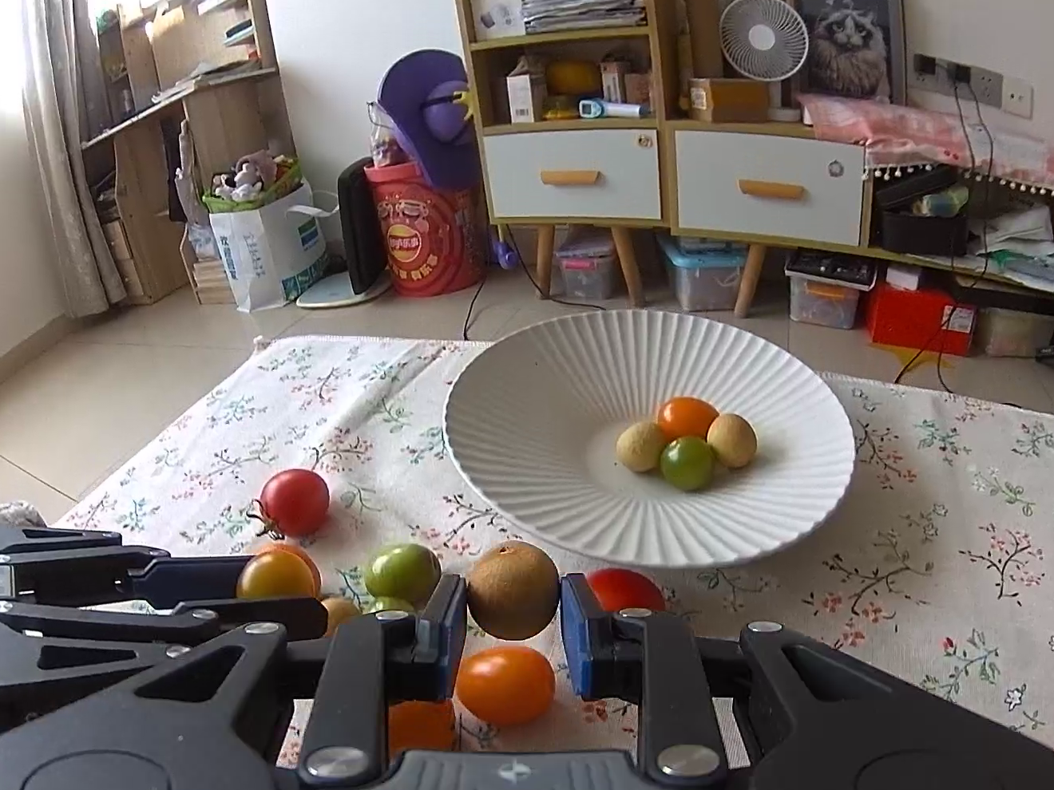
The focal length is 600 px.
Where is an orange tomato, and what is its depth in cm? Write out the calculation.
Position in the image: (683, 417)
Edge pixels: (656, 420), (716, 415)
Apparent size = sqrt((716 - 656)^2 + (420 - 415)^2) = 60 px
Physical size ≈ 3.2 cm
Depth = focal length * physical size / apparent size = 600 * 3.2 / 60 = 32.0 cm
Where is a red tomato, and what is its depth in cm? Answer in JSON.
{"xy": [292, 500], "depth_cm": 29.8}
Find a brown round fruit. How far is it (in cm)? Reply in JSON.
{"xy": [514, 583], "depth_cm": 13.2}
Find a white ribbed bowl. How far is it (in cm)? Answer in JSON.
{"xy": [536, 410], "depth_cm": 32.5}
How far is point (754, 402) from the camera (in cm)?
31.6
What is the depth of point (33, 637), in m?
0.103
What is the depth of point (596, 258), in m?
1.205
